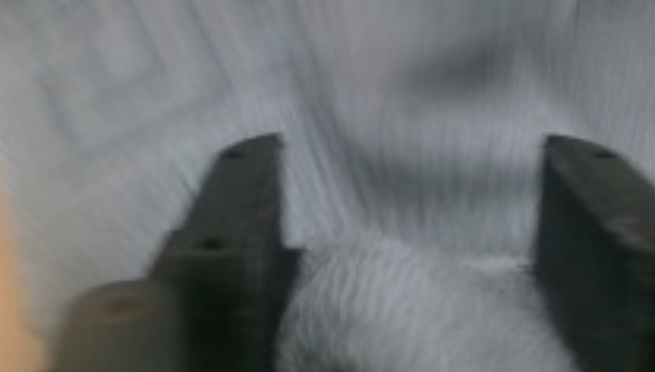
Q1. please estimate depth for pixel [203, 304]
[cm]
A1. 7.5

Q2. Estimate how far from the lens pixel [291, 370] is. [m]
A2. 0.095

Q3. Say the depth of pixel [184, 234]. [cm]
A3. 7.9

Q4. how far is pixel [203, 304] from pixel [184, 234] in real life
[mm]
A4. 9

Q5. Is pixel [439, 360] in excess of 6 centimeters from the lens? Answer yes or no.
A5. Yes.

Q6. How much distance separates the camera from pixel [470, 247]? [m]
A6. 0.156

